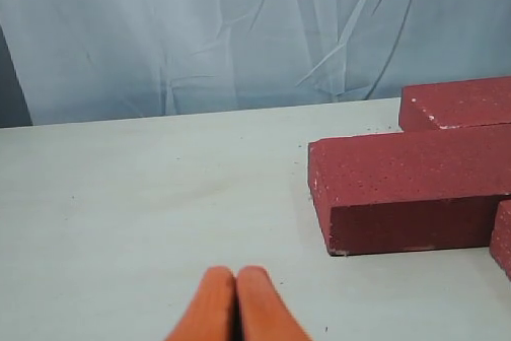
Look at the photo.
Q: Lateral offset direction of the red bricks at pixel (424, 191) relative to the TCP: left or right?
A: right
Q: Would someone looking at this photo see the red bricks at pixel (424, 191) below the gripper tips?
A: no
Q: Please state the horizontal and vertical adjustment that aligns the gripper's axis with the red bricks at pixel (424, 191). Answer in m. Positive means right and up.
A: [0.152, -0.081]
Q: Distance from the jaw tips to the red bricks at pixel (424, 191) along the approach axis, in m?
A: 0.266
